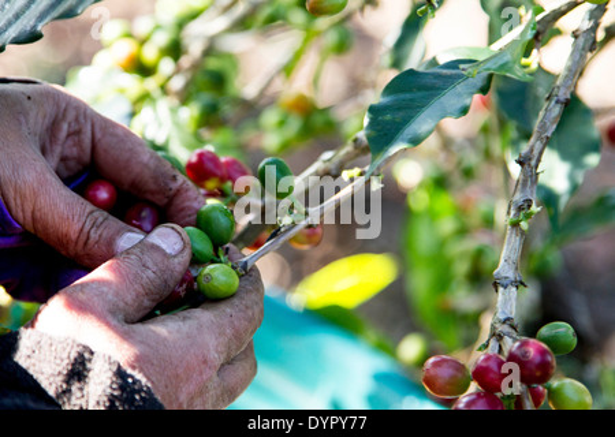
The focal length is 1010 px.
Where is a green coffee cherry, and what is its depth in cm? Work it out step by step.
Location: (558, 337)
Edge pixels: (539, 331), (576, 344)
Span in pixels = √((576 - 539)² + (344 - 331)²) = 39 px
Physical span ≈ 1.4 cm
Depth = focal length · physical span / span in pixels = 1010 · 1.4 / 39 = 36.3 cm
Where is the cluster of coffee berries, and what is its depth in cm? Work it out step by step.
Location: (510, 376)
Edge pixels: (424, 385), (584, 385)
Span in pixels = 584 - 424 = 160 px
Physical span ≈ 5.3 cm
Depth = focal length · physical span / span in pixels = 1010 · 5.3 / 160 = 33.5 cm
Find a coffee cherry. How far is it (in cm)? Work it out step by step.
Location: (479, 402)
Edge pixels: (455, 402), (502, 402)
Span in pixels = 502 - 455 = 47 px
Physical span ≈ 1.5 cm
Depth = focal length · physical span / span in pixels = 1010 · 1.5 / 47 = 32.2 cm
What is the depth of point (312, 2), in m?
0.418
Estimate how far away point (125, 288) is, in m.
0.347
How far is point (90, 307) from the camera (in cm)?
33.6
